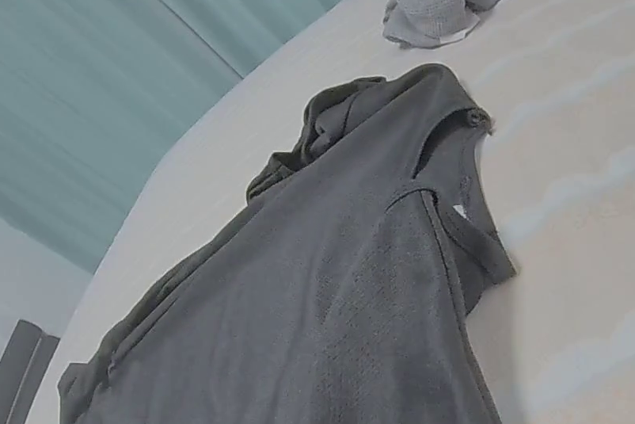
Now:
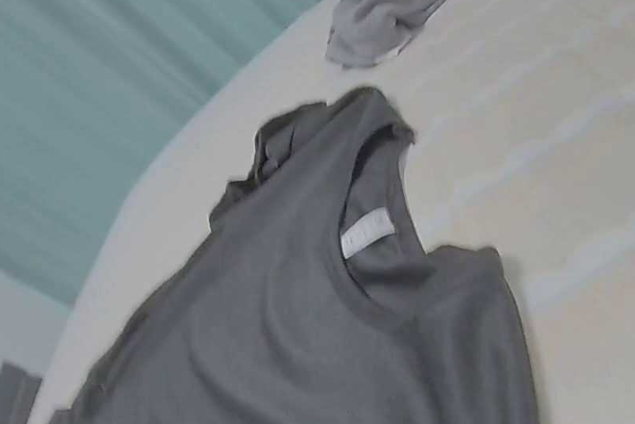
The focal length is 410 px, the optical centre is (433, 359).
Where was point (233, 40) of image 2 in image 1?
[278, 19]
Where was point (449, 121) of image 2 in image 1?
[534, 112]
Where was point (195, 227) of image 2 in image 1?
[229, 203]
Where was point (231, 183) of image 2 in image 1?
[275, 157]
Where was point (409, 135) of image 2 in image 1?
[486, 124]
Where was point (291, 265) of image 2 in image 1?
[341, 255]
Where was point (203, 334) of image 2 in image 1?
[231, 321]
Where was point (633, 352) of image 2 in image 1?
out of view
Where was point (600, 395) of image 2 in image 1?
out of view
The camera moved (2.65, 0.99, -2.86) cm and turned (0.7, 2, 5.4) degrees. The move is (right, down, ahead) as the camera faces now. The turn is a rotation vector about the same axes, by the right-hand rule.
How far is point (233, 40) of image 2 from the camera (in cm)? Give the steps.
In image 1: (278, 19)
Lens distortion: too large to triangulate
Depth by eye ≈ 120.0 cm
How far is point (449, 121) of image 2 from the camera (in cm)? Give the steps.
In image 1: (534, 112)
Lens distortion: too large to triangulate
Depth by eye ≈ 23.8 cm
